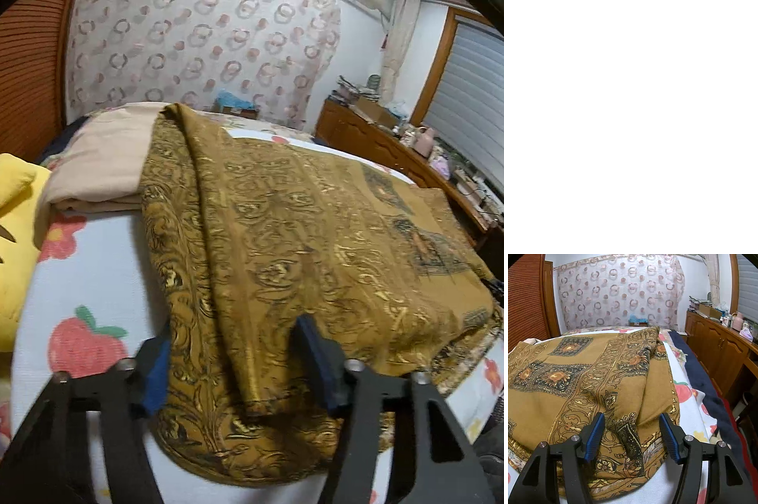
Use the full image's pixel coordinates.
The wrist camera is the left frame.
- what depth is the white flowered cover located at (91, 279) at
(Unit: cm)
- 12.1 cm or so.
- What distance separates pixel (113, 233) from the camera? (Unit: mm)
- Around 149 mm.
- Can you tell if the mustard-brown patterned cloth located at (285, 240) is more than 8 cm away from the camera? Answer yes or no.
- Yes
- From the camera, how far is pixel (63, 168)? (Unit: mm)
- Roughly 156 mm from the viewpoint.
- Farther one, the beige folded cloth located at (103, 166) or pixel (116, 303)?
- Probably the beige folded cloth located at (103, 166).
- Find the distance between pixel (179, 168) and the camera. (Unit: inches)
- About 7.1 in from the camera.
